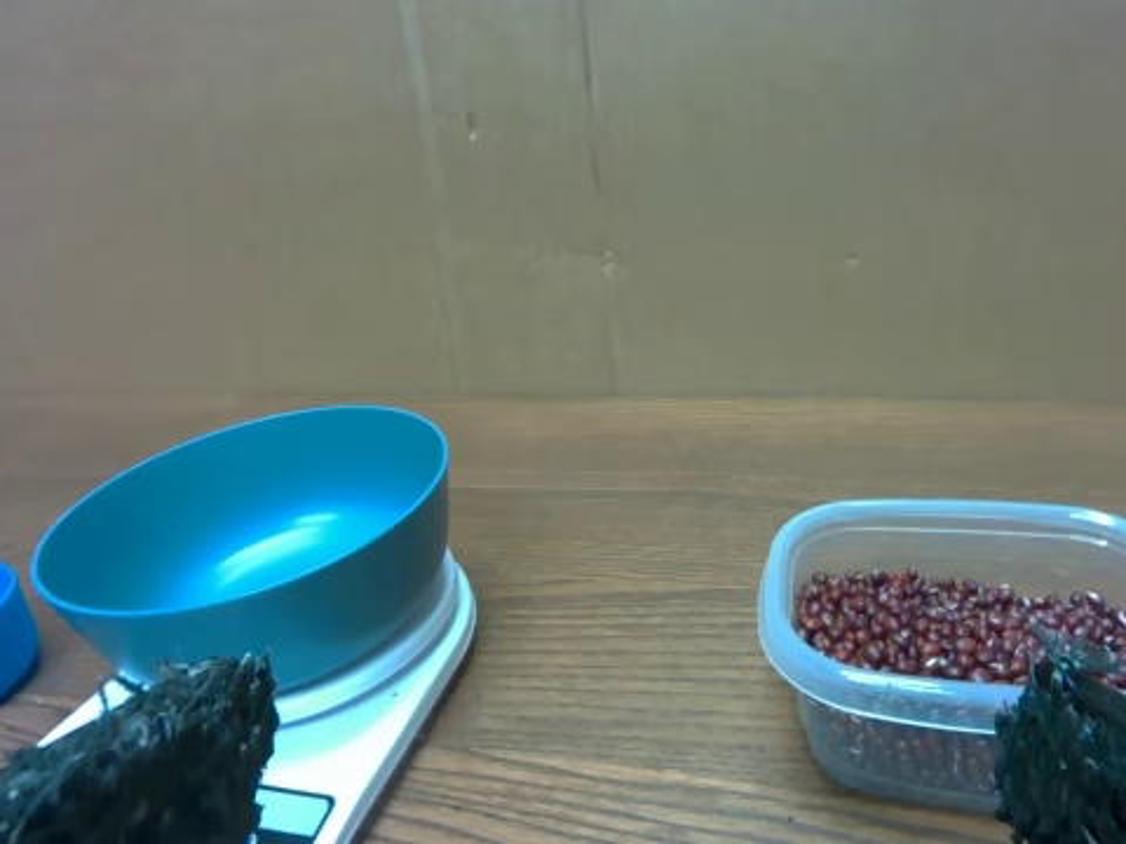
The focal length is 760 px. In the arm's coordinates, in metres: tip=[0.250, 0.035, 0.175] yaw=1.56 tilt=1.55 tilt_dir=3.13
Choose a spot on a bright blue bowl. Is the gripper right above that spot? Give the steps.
Bright blue bowl: pixel (247, 549)
Where the gripper would land: below the image
Offset right in the image: about -0.219 m
Offset up in the image: about 0.253 m
Image right, in the arm's axes = (cos(yaw), sin(yaw)) = (cos(1.56), sin(1.56)) = (0.011, 1.000)
Image up, in the arm's axes = (-sin(yaw), cos(yaw)) = (-1.000, 0.011)
Move = offset right * image right + offset up * image up = -0.219 * (0.011, 1.000) + 0.253 * (-1.000, 0.011) = (-0.255, -0.216) m
Goal = tip + move = (0.250, 0.035) + (-0.255, -0.216) = (-0.005, -0.181) m
Length of the move = sqrt((-0.255)^2 + (-0.216)^2) = 0.334 m
Lined up (within 0.02 m)? 0.334 >= 0.02, so no
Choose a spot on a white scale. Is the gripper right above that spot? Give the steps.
White scale: pixel (388, 702)
Where the gripper would land: below the image
Offset right in the image: about -0.123 m
Offset up in the image: about 0.168 m
Image right, in the arm's axes = (cos(yaw), sin(yaw)) = (cos(1.56), sin(1.56)) = (0.011, 1.000)
Image up, in the arm's axes = (-sin(yaw), cos(yaw)) = (-1.000, 0.011)
Move = offset right * image right + offset up * image up = -0.123 * (0.011, 1.000) + 0.168 * (-1.000, 0.011) = (-0.169, -0.121) m
Goal = tip + move = (0.250, 0.035) + (-0.169, -0.121) = (0.081, -0.086) m
Length of the move = sqrt((-0.169)^2 + (-0.121)^2) = 0.208 m
Lined up (within 0.02 m)? 0.208 >= 0.02, so no
